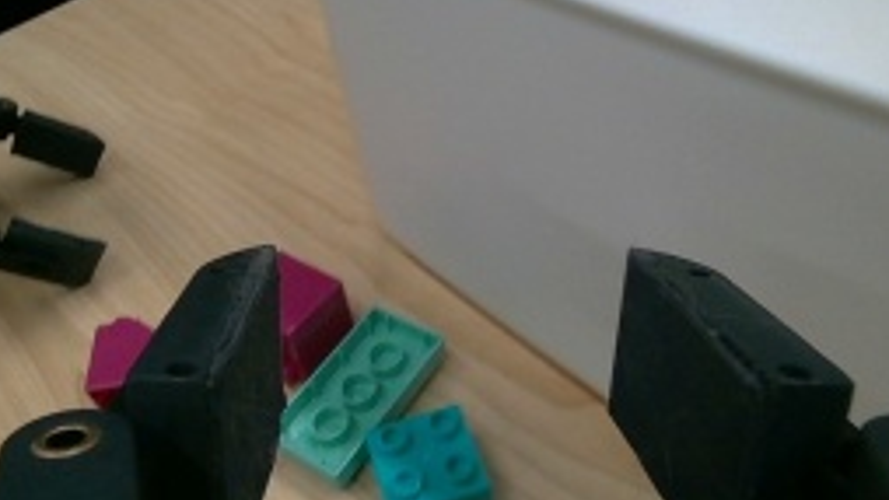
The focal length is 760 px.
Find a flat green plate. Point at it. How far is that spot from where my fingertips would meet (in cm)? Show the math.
Where the fingertips would meet: pixel (446, 327), depth: about 11.2 cm
Flat green plate: pixel (362, 389), depth: about 26.4 cm
Ahead = object depth - fingertip depth = 26.4 - 11.2 = 15.2 cm
Right of the fingertips: about -1.7 cm
Down from the fingertips: about 3.1 cm
Total distance = sqrt(ahead^2 + right^2 + down^2) = sqrt(15.2^2 + (-1.7)^2 + 3.1^2) = 15.6 cm
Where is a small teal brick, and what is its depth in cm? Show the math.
Location: (428, 470)
Opposite edges: (381, 487), (481, 456)
Size in the image = sqrt((481 - 381)^2 + (487 - 456)^2) = 105 px
Physical size: about 3.1 cm
Depth = focal length * physical size / size in the image = 760 * 3.1 / 105 = 22.4 cm
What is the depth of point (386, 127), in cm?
25.1
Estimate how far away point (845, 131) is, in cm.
12.3
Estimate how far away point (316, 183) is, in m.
0.36
